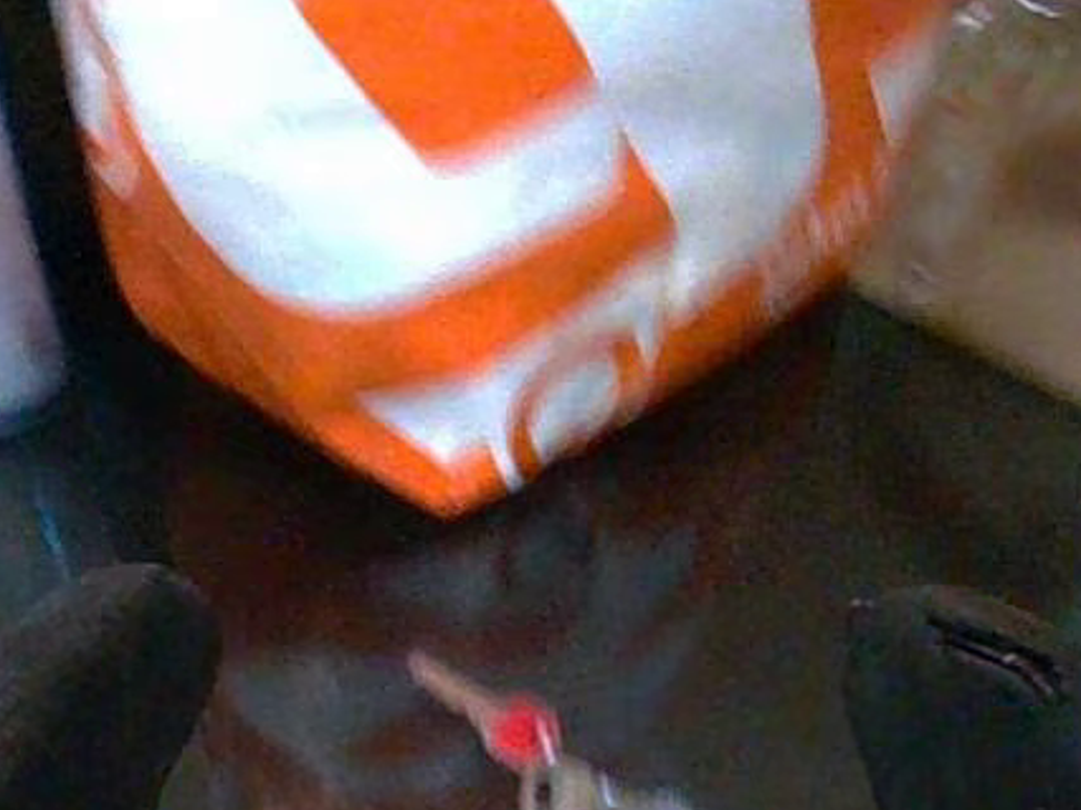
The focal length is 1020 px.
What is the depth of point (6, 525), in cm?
35.1
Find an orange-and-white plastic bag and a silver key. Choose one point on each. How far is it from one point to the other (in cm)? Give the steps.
Orange-and-white plastic bag: at (451, 196), depth ≈ 27.6 cm
Silver key: at (568, 798), depth ≈ 28.3 cm
Offset in the image plane ≈ 16.8 cm
Depth offset = 28.3 - 27.6 = 0.7 cm
Total distance = √(offset in the image plane² + depth offset²) = √(16.8² + 0.7²) = 16.8 cm
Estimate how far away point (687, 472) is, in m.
0.37
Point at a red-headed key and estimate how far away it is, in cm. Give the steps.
Position in the image: (517, 727)
Opposite edges: (416, 680), (561, 752)
Span in the image = √((561 - 416)² + (752 - 680)²) = 162 px
Real span ≈ 4.9 cm
Distance = focal length · real span / span in the image = 1020 · 4.9 / 162 = 30.9 cm
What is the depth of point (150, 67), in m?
0.26
